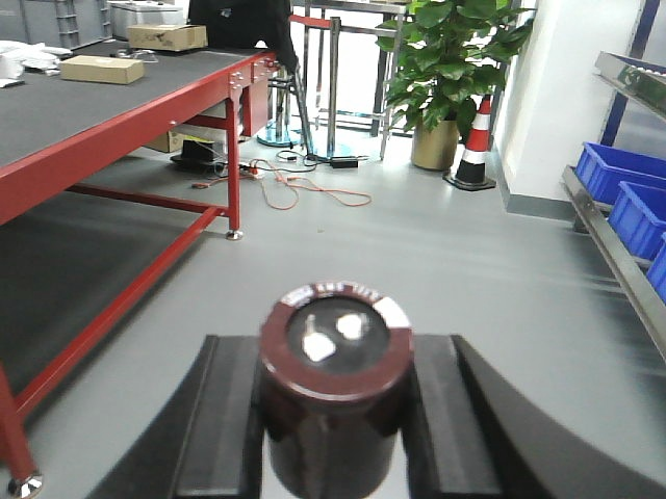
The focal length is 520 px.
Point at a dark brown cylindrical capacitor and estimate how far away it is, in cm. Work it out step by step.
Location: (336, 353)
Opposite edges: (261, 390), (405, 390)
Size in pixels = 405 - 261 = 144 px
Real size: about 2.6 cm
Distance from the camera = focal length * real size / size in pixels = 520 * 2.6 / 144 = 9.4 cm
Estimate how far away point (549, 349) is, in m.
1.79
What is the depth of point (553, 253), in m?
2.38
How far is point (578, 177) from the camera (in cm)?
225.4
